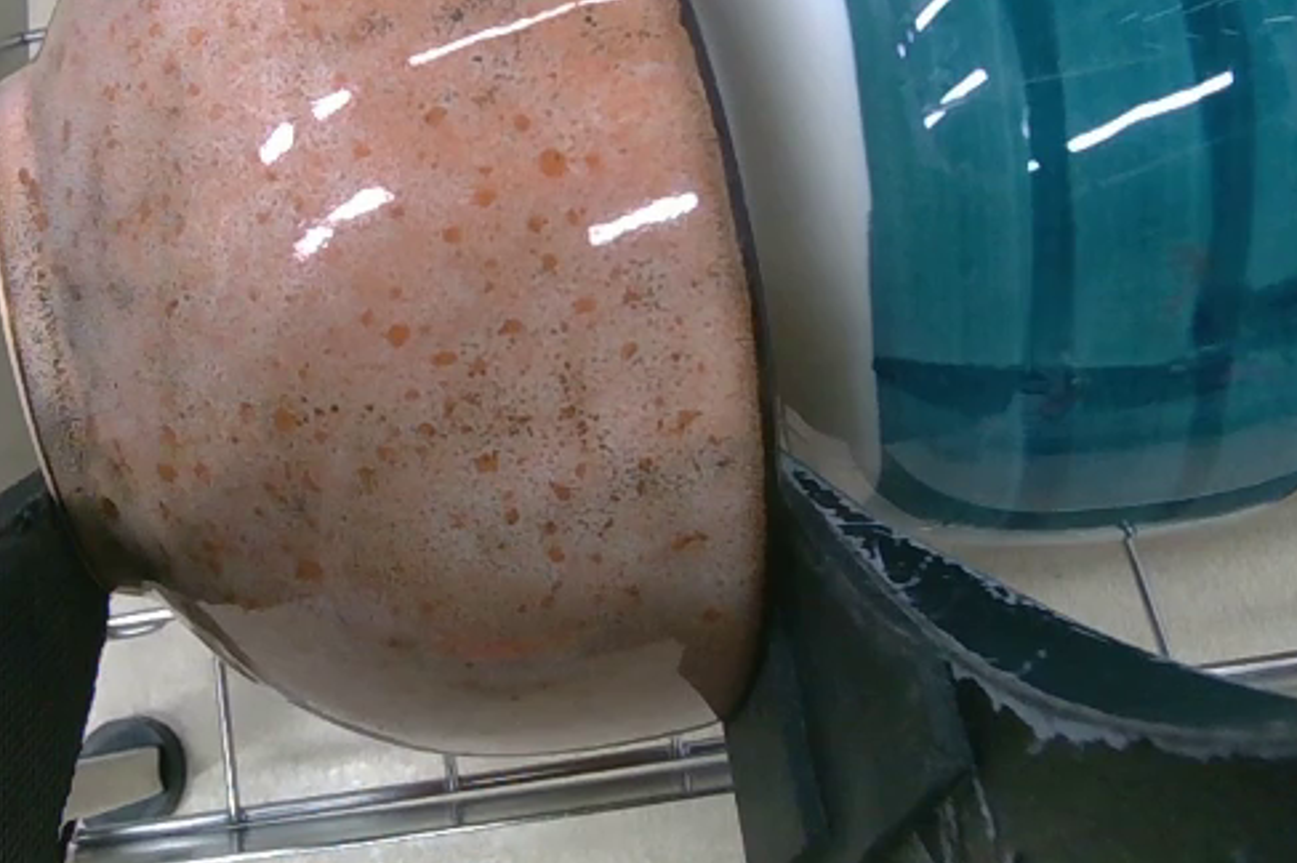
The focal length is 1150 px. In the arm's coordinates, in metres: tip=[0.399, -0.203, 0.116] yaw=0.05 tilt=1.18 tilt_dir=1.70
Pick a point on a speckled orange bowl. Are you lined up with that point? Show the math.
Speckled orange bowl: at (374, 259)
Where the gripper would land, going straight down: (437, 457)
Gap right in the picture ~ 0.009 m (measured in the arm's xy plane; from this camera angle, the point appears left of the landing spot)
Gap up in the picture ~ 0.006 m
Picture right, in the arm's axes = (cos(yaw), sin(yaw)) = (cos(0.05), sin(0.05)) = (0.999, 0.050)
Picture up, in the arm's axes = (-sin(yaw), cos(yaw)) = (-0.050, 0.999)
Move = gap right * picture right + gap up * picture up = 0.009 * (0.999, 0.050) + 0.006 * (-0.050, 0.999) = (0.009, 0.006) m
Target = tip + move = (0.399, -0.203) + (0.009, 0.006) = (0.408, -0.197) m
Distance to move = sqrt(0.009**2 + 0.006**2) = 0.011 m
Lined up (within 0.02 m)? 0.011 < 0.02, so yes
